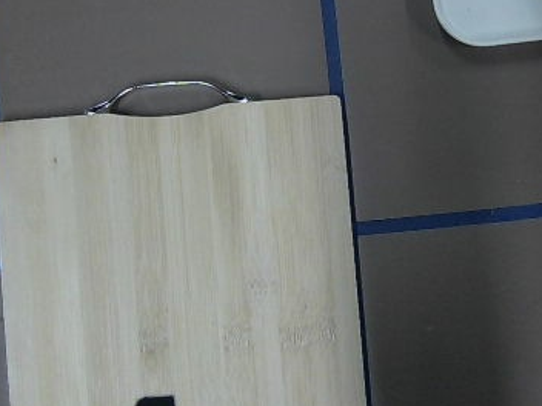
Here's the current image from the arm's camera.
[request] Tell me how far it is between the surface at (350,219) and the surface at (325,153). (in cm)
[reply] 4.9
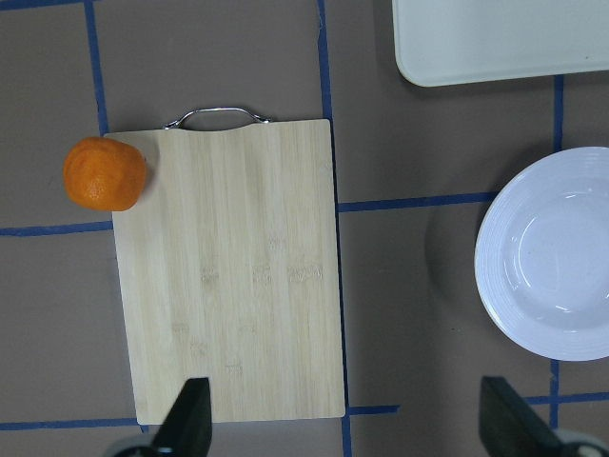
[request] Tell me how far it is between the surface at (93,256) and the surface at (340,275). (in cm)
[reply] 27.9
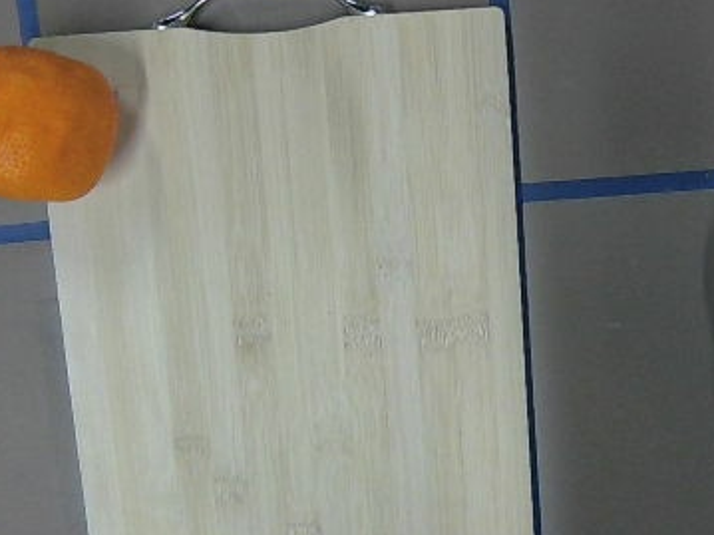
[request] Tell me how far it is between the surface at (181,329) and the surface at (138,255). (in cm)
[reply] 4.5
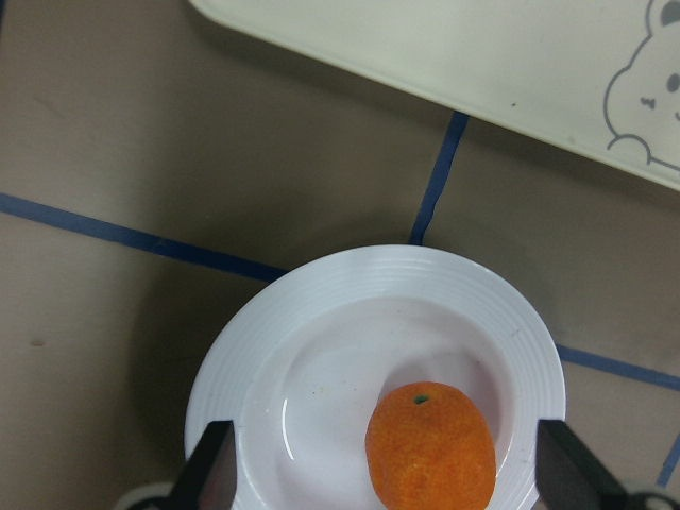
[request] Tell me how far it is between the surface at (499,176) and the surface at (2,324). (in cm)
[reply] 29.3
